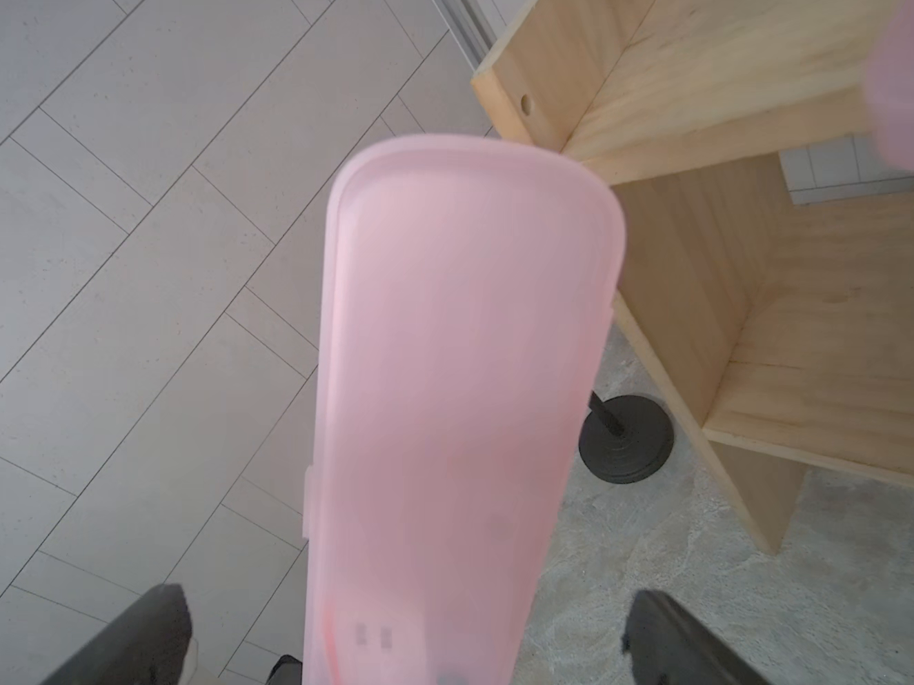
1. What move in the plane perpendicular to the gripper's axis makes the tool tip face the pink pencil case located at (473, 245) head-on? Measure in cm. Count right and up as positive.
+1.7, +5.6
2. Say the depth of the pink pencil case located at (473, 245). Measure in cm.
11.9
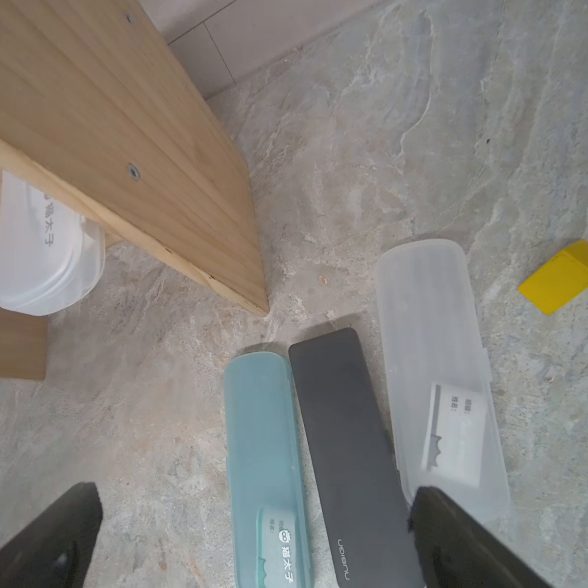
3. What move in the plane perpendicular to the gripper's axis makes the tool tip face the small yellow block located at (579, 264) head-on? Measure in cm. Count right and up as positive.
+23.9, +0.9
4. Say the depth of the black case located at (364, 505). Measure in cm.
27.9
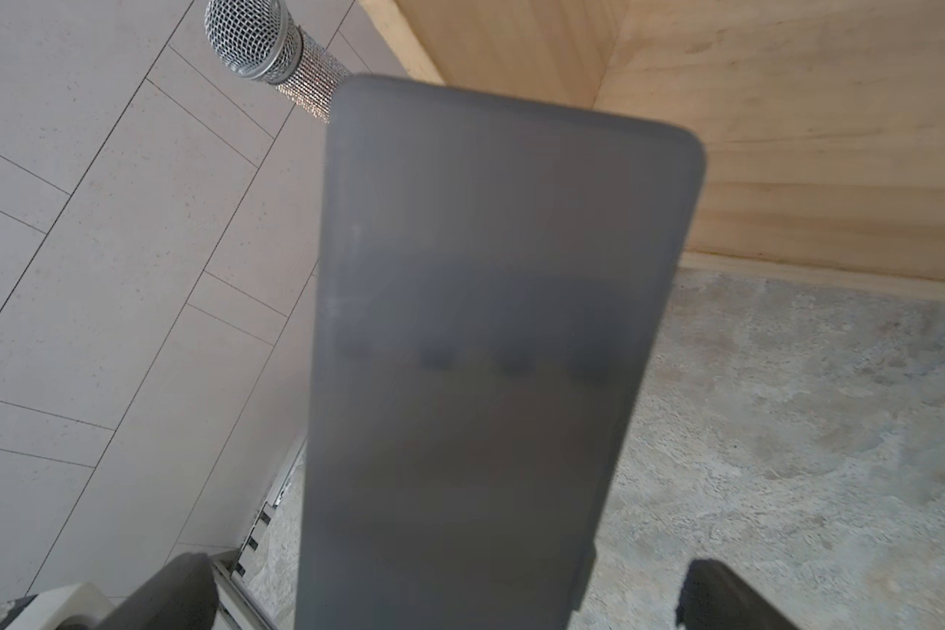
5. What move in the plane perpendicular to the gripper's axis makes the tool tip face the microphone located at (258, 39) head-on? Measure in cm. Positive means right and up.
-11.1, +8.4
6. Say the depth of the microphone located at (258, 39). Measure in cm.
28.7
